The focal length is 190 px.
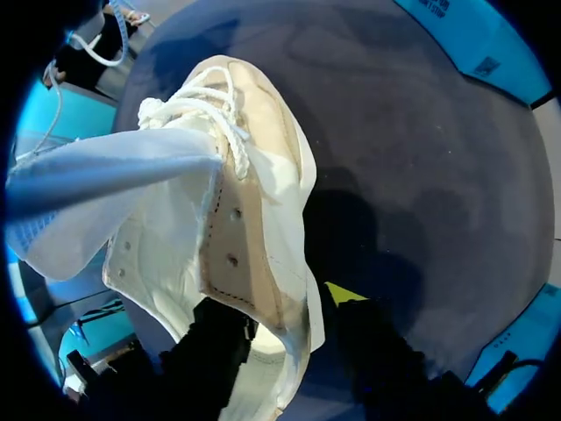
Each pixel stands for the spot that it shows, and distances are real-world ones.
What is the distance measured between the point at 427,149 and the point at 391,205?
0.069 m

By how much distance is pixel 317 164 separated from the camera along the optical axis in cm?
15.0

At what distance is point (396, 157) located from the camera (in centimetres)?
13.7

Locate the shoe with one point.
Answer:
(237, 220)

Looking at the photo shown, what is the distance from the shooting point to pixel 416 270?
0.444 ft

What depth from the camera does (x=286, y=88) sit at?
15.4 cm

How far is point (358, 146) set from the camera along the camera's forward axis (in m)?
0.143

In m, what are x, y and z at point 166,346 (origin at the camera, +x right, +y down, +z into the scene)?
(-0.213, 0.220, 0.198)

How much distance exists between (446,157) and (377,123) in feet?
0.259

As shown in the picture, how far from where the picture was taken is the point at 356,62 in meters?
0.139

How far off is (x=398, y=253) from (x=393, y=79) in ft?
0.581

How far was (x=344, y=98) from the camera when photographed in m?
0.144

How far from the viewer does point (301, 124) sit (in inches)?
5.97

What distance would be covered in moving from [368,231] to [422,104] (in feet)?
0.478

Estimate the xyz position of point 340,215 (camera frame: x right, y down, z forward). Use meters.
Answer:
(0.039, 0.000, 0.148)
